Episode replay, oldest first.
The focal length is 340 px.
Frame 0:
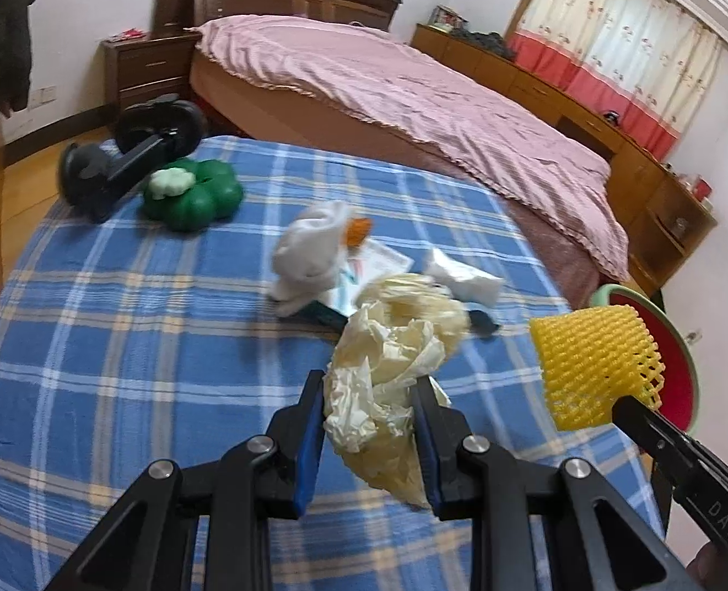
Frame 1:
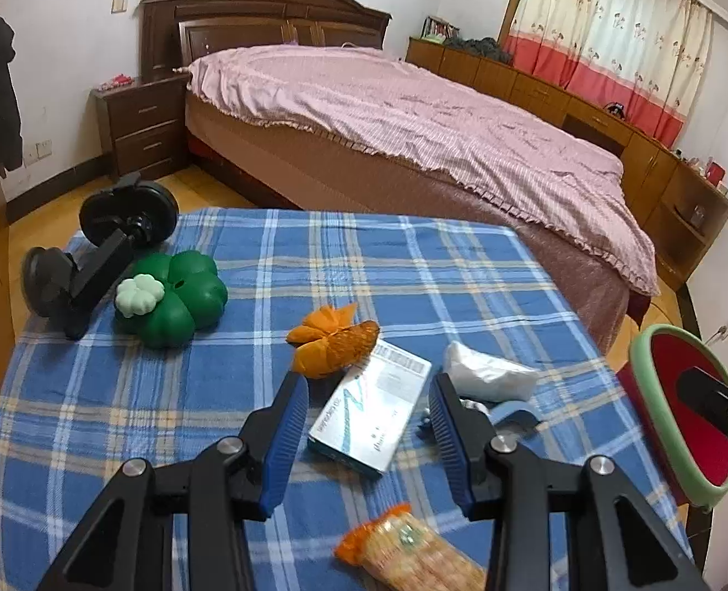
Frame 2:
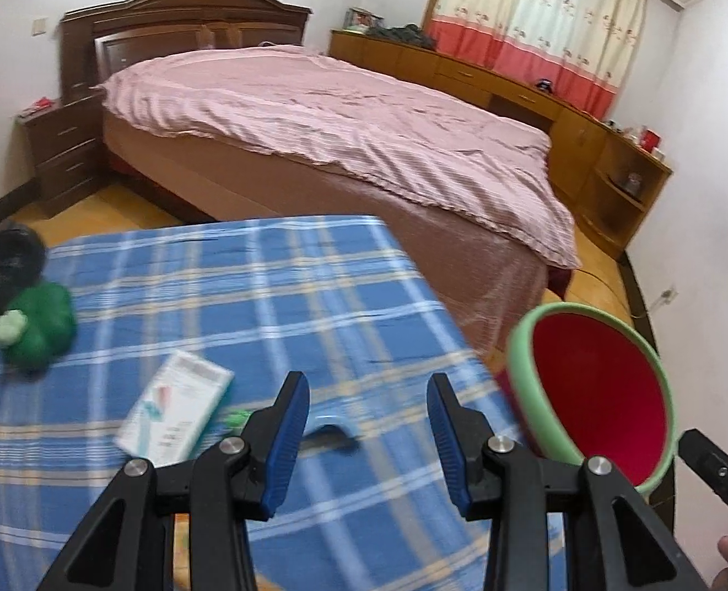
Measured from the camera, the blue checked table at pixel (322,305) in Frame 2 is 31 cm away.
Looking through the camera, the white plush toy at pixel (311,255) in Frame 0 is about 19 cm away.
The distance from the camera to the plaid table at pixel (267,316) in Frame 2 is 29 cm.
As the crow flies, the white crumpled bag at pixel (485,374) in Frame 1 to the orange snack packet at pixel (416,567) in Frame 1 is 14 cm.
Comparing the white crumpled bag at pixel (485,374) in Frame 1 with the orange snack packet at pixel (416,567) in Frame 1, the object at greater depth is the white crumpled bag.
